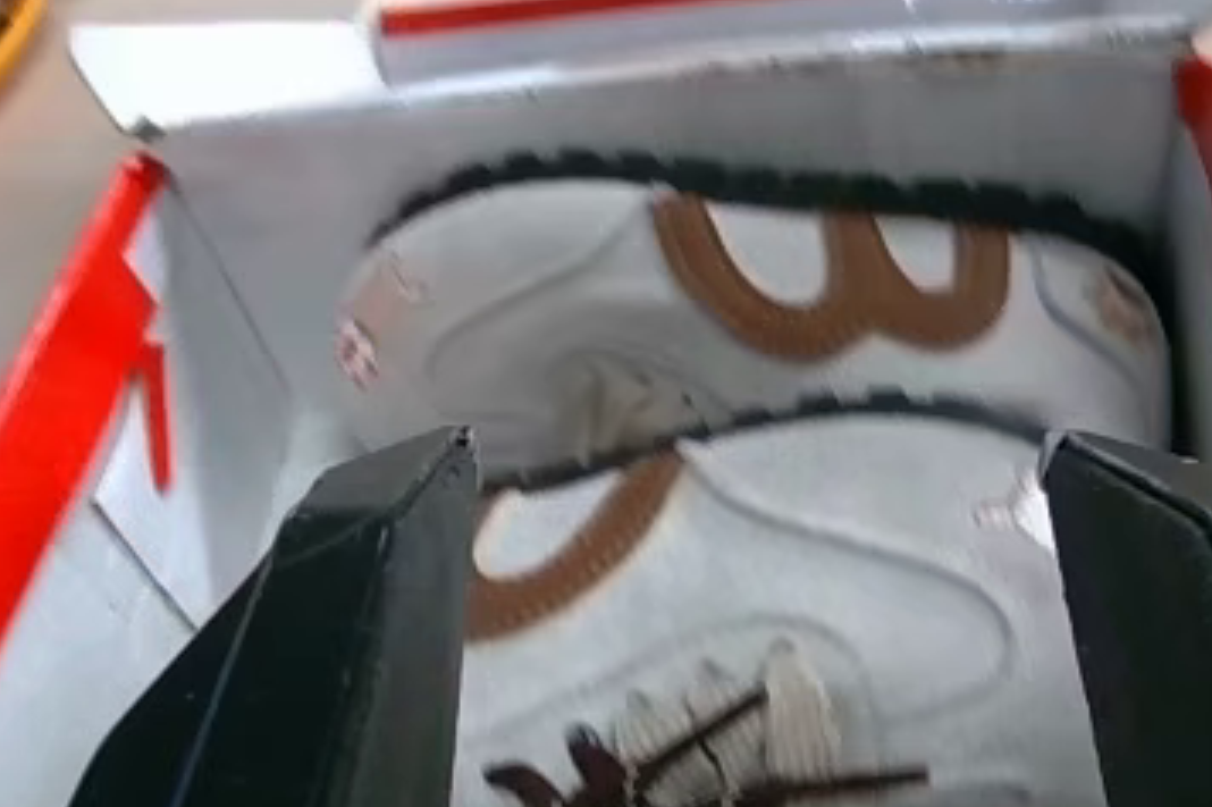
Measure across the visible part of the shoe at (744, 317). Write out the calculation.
Real span ~ 14.4 cm
Edge pixels: (337, 335), (1150, 300)
Span in the image = sqrt((1150 - 337)**2 + (335 - 300)**2) = 814 px
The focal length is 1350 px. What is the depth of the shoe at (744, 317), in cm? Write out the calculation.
Depth = focal length * real span / span in the image = 1350 * 14.4 / 814 = 23.9 cm
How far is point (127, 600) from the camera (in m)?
0.232
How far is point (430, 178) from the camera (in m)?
0.250
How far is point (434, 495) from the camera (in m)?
0.086
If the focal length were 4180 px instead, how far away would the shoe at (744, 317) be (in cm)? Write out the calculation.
Depth = focal length * real span / span in the image = 4180 * 14.4 / 814 = 73.9 cm
